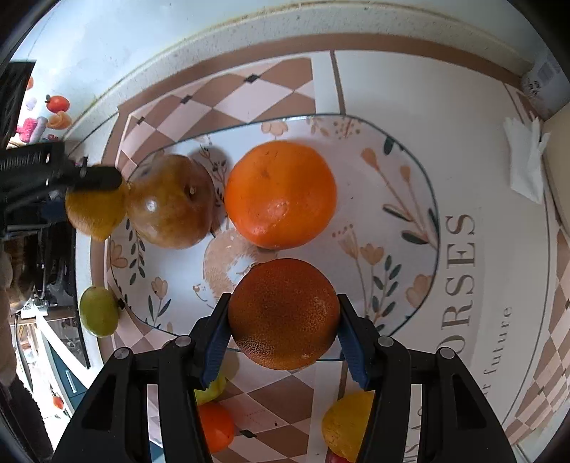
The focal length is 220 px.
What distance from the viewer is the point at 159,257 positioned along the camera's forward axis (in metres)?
0.178

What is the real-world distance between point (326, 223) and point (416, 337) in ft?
0.363

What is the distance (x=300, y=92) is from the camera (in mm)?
160

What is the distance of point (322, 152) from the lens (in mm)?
140

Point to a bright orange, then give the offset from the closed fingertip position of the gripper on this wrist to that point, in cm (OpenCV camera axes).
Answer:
[281, 194], offset (-0.2, -5.9, -2.8)

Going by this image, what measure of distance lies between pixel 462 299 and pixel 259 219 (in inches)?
6.13

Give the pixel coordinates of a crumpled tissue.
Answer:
(527, 160)

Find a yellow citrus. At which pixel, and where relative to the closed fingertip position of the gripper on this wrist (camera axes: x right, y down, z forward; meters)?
[343, 424], offset (0.037, 0.077, -0.031)

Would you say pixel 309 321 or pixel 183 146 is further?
pixel 183 146

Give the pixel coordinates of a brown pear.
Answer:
[171,201]

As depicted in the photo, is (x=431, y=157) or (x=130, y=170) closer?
(x=431, y=157)

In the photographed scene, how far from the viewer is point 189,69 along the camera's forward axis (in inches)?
7.75

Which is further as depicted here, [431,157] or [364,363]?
[431,157]

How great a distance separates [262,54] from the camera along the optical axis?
174 mm

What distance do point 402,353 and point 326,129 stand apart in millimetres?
133

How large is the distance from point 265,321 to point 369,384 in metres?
0.047

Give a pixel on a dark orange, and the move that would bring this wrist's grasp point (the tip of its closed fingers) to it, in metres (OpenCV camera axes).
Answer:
(284, 313), offset (-0.001, -0.008, -0.045)

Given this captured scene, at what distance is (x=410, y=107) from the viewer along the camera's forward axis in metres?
0.136

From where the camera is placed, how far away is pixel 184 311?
0.528 feet

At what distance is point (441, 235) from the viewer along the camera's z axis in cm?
12.8

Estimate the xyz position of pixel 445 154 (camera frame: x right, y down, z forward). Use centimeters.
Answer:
(12.7, -6.9, 12.8)

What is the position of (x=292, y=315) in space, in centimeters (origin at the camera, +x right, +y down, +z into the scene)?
(0.3, 2.9, 8.4)
